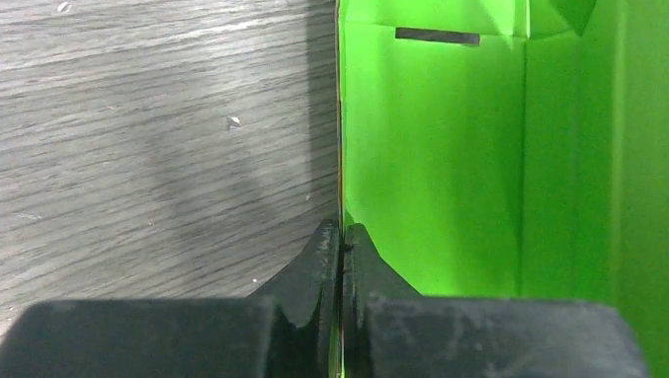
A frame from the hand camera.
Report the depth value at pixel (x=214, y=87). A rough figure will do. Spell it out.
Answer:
one hundred thirty-two millimetres
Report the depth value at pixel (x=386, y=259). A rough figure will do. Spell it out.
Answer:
one hundred fifty-seven millimetres
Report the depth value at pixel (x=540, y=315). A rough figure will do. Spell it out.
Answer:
thirty-three millimetres
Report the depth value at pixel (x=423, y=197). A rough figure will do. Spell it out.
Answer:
one hundred sixty-one millimetres
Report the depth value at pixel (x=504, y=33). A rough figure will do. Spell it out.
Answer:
one hundred sixty-eight millimetres
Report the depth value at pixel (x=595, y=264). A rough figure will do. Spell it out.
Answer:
one hundred forty millimetres
